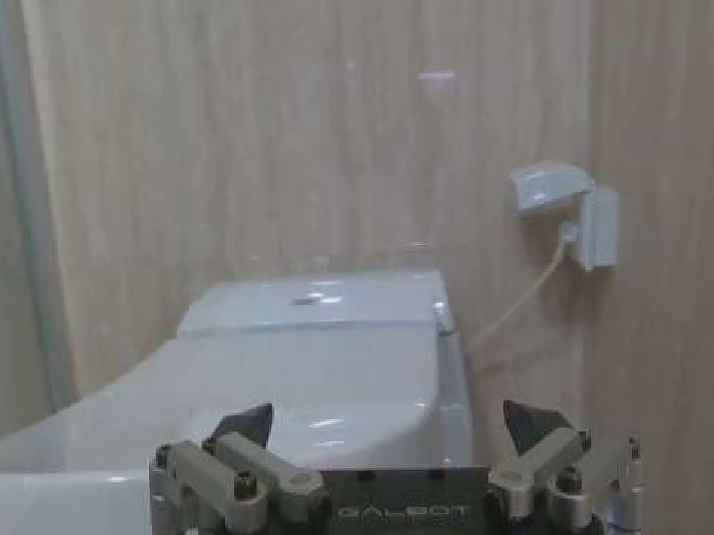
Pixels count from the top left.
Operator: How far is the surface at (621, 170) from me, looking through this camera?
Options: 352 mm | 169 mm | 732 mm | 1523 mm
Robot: 732 mm
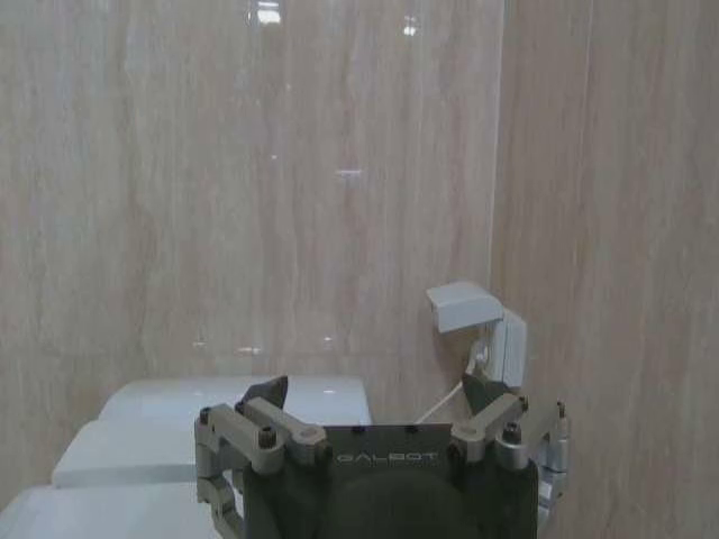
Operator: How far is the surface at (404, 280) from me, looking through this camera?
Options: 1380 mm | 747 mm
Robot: 747 mm
